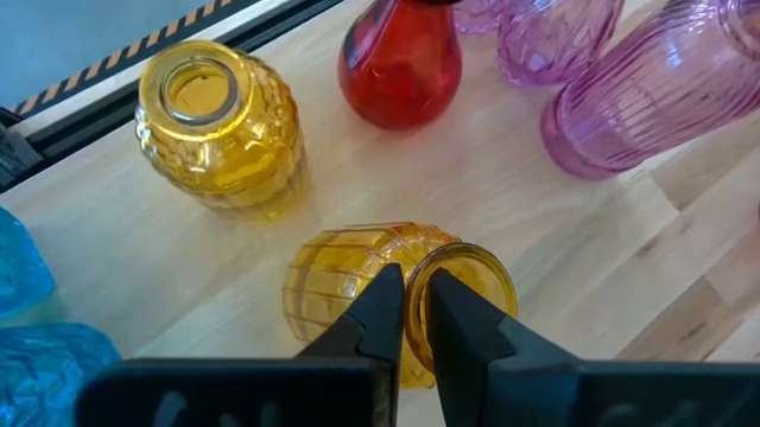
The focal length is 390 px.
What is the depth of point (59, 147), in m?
0.233
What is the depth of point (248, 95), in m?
0.130
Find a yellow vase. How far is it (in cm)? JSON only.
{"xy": [220, 138], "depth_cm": 12.7}
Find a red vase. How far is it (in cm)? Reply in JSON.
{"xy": [399, 61], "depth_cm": 18.0}
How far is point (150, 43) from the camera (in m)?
1.166
